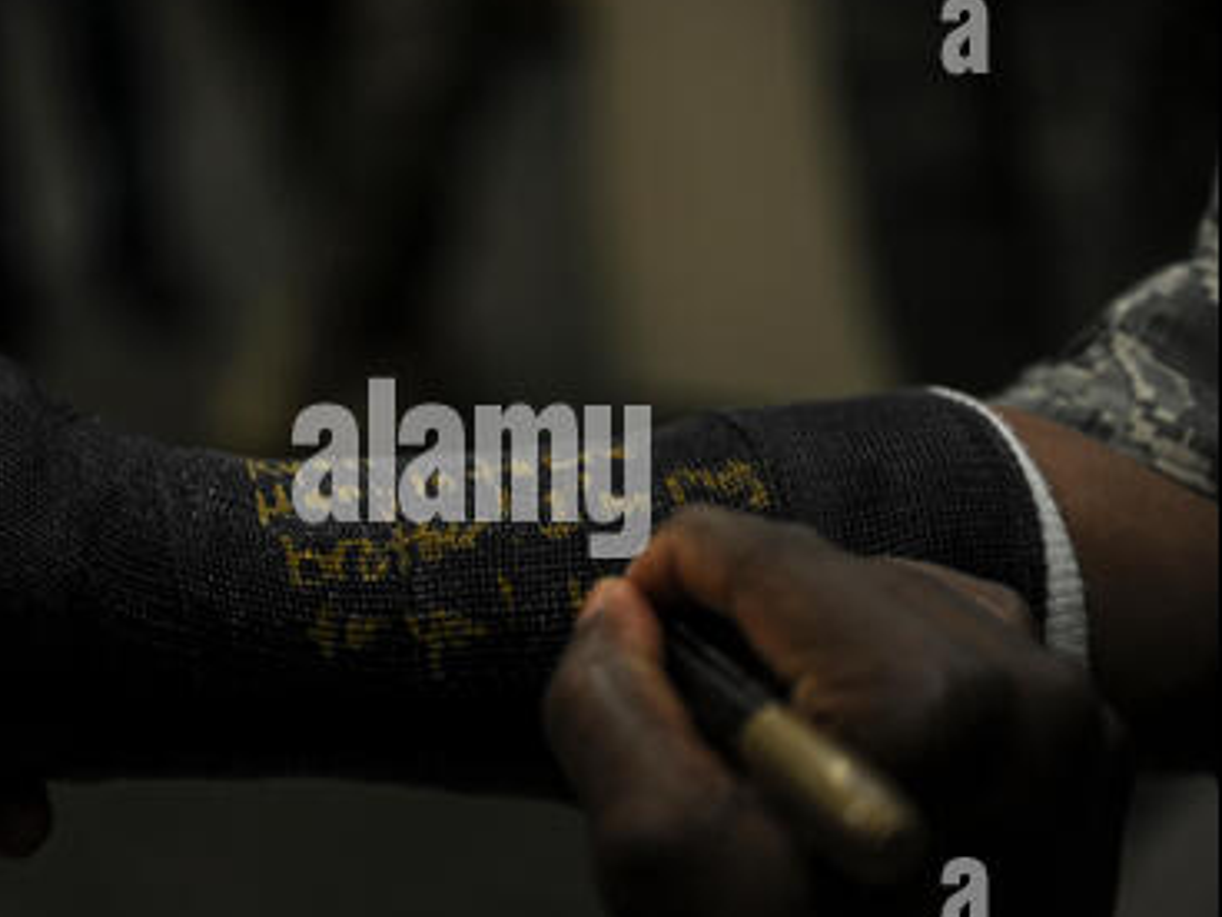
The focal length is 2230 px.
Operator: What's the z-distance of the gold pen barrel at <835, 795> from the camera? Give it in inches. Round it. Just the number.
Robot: 23
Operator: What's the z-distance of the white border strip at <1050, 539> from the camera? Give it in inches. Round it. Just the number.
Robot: 31
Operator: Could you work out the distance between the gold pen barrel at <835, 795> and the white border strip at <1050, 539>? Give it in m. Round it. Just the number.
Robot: 0.23
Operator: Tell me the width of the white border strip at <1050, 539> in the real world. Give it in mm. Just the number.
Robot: 11
